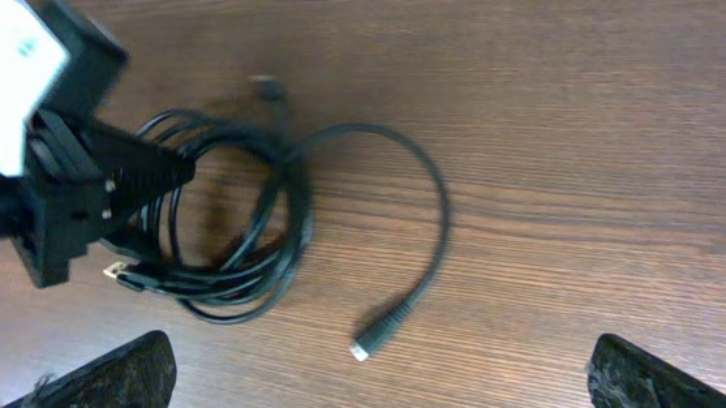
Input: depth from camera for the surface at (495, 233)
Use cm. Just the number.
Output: 25.8
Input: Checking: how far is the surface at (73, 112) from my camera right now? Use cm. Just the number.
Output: 21.3
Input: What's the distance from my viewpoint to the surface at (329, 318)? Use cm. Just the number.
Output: 28.0
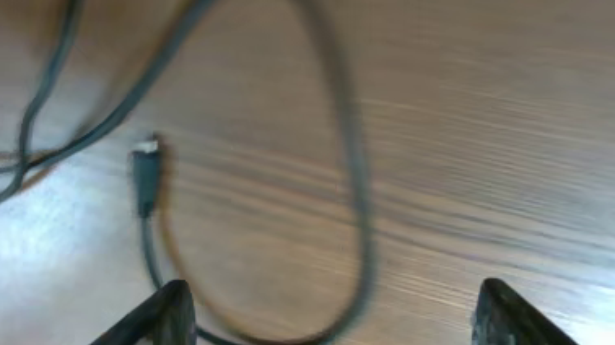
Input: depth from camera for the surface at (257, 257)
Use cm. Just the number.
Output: 30.2
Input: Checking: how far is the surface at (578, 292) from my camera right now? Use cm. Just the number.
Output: 24.7
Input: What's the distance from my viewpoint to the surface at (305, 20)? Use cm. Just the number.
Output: 24.9
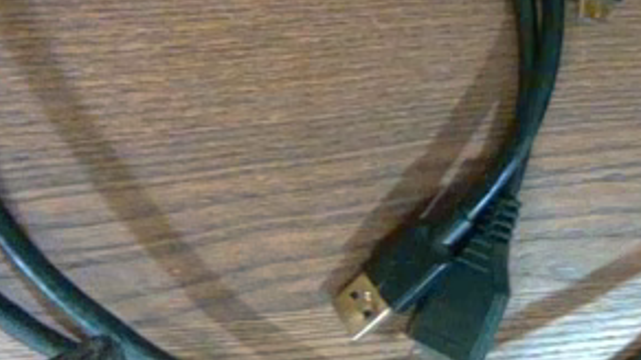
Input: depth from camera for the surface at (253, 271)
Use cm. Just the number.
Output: 18.5
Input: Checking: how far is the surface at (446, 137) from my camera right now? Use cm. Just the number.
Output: 18.0
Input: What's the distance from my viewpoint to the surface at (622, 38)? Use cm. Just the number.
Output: 17.7
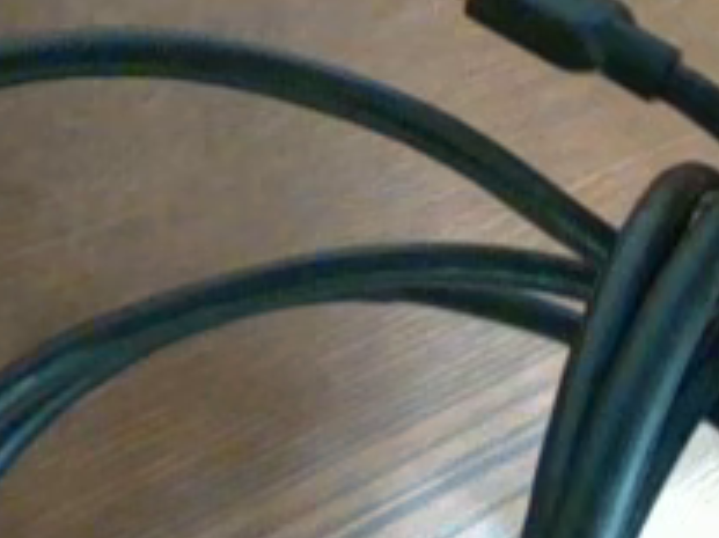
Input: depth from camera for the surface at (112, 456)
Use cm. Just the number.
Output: 23.4
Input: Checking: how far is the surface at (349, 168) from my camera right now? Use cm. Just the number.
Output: 27.6
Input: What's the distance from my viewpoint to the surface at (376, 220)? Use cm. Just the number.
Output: 27.5
